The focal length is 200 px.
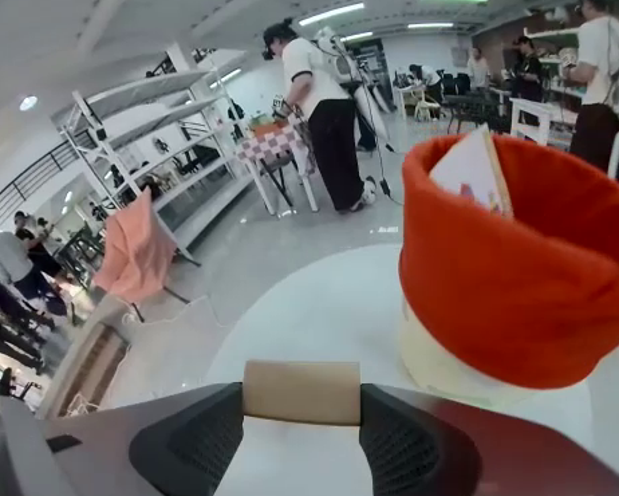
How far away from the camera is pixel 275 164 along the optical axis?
6.065ft

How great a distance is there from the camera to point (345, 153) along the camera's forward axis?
50.16 inches

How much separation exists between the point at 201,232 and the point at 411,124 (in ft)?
13.84

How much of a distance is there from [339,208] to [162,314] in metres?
1.65

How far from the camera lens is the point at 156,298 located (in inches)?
61.14

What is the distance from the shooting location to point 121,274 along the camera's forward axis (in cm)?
125.0

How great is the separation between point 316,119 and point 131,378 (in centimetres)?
208.9

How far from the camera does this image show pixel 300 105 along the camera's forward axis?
1.19m

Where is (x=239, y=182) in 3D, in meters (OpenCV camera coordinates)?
(-1.008, -0.963, 2.837)

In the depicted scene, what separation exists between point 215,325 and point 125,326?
3.895 ft

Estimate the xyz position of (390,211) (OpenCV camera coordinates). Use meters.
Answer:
(0.607, -0.288, 1.476)

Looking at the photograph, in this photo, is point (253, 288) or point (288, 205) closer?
point (253, 288)

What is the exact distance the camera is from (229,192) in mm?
2591

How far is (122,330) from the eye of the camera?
1347 millimetres

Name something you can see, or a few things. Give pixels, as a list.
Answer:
- tan wooden block (303,390)
- red container (529,259)

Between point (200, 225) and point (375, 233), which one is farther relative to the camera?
point (200, 225)

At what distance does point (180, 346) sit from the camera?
3.460 ft

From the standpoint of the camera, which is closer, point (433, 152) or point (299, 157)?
point (433, 152)
